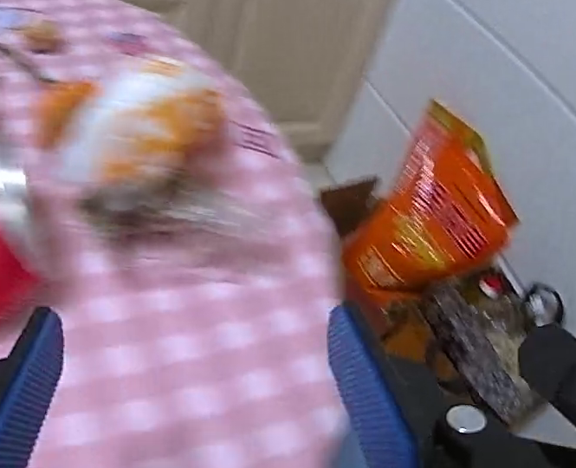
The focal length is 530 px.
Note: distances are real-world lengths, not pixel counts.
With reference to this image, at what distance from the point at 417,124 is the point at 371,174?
0.210 meters

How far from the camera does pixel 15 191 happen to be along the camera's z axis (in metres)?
0.173

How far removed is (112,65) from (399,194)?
767mm

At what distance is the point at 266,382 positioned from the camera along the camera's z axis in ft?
0.691

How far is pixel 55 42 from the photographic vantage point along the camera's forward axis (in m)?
0.308

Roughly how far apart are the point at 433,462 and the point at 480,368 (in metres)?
0.791

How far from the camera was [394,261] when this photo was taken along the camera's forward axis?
3.303 ft

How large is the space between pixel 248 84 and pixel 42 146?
890mm

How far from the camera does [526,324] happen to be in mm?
874

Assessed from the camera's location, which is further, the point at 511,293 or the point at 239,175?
the point at 511,293

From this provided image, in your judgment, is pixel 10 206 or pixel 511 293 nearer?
pixel 10 206

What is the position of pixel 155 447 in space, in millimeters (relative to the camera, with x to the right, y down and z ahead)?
(-45, 79, 180)

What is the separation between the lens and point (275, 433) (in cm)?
19.7

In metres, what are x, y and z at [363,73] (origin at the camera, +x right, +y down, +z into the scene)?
(0.185, -0.371, 1.210)

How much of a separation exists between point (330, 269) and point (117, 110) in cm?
12.7

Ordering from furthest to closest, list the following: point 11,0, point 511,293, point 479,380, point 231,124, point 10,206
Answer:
point 511,293 → point 479,380 → point 11,0 → point 231,124 → point 10,206

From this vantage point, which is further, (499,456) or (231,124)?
(231,124)

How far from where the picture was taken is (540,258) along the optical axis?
86.3 cm

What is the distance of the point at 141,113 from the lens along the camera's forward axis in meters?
0.192

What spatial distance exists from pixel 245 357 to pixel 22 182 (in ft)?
0.368

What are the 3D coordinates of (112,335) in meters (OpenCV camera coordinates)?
(-0.069, 0.042, 0.203)

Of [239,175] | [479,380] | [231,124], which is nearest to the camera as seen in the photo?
[239,175]

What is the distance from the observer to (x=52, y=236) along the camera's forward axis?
22.4 centimetres
